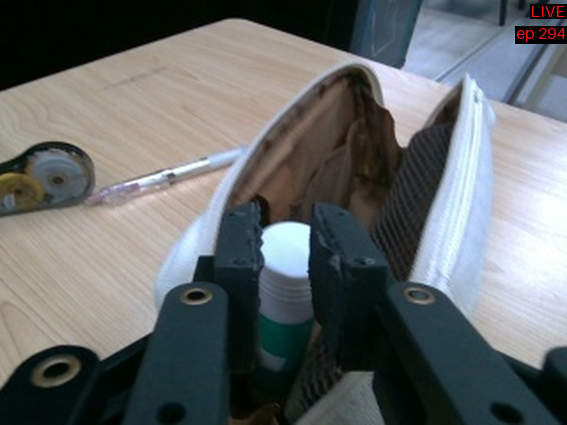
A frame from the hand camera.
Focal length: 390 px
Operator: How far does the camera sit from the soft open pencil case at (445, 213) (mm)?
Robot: 127 millimetres.
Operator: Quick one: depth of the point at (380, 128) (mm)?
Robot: 266 millimetres.
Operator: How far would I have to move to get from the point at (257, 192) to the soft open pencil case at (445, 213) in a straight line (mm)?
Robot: 66 millimetres.
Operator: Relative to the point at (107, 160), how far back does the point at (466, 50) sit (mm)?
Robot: 1978 millimetres.
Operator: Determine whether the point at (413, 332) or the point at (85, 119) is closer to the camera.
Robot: The point at (413, 332).
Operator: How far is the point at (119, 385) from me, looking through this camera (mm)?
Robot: 63 millimetres.
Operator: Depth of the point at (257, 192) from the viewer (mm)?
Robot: 149 millimetres.
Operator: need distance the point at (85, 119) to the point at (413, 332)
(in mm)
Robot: 371 millimetres.
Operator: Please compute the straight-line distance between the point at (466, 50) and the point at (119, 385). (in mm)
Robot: 2648 millimetres.
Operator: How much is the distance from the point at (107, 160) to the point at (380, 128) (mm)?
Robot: 216 millimetres.
